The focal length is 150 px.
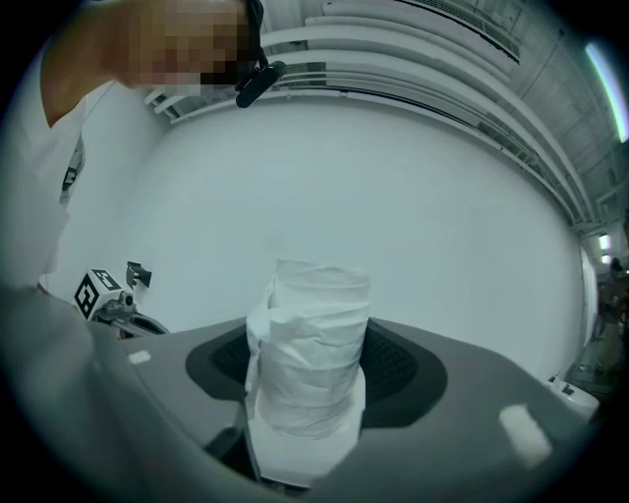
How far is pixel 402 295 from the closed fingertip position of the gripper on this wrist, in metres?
0.525

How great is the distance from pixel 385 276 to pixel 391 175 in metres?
0.494

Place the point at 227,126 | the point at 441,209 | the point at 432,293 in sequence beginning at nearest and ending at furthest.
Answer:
the point at 432,293 < the point at 441,209 < the point at 227,126

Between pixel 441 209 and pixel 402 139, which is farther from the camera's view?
pixel 402 139

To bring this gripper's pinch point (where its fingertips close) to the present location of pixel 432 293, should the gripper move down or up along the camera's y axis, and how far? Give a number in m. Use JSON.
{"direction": "down", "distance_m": 0.122}

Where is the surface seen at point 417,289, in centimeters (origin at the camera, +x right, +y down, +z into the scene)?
(39.1, 15.6, 49.6)

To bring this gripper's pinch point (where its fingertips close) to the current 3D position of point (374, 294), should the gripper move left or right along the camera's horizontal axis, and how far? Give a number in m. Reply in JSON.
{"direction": "right", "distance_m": 0.223}

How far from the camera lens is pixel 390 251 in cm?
54.2

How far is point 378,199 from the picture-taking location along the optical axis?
0.607 meters

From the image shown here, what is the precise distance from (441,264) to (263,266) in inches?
28.88

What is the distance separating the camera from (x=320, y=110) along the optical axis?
835 millimetres

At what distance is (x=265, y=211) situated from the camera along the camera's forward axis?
638 mm

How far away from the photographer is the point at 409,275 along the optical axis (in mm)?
512

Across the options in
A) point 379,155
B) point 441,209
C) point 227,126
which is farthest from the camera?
point 227,126

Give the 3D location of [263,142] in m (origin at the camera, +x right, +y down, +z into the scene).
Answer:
(-0.321, -0.662, 0.784)

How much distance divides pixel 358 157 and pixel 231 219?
707 millimetres

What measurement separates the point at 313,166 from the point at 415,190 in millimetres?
515

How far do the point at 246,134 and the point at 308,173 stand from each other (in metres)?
0.656

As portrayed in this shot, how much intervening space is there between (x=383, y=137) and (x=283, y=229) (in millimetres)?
810

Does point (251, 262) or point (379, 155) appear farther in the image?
point (379, 155)

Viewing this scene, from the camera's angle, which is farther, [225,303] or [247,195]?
[247,195]

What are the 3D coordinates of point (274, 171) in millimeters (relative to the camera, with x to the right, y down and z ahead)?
(-210, -401, 703)

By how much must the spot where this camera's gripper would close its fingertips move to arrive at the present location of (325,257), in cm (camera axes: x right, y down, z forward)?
(4.6, -1.9, 44.9)

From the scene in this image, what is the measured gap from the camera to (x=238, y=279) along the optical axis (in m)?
0.563

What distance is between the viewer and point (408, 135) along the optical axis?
719 millimetres

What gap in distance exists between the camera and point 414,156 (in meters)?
0.666

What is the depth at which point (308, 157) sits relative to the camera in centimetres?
70.9
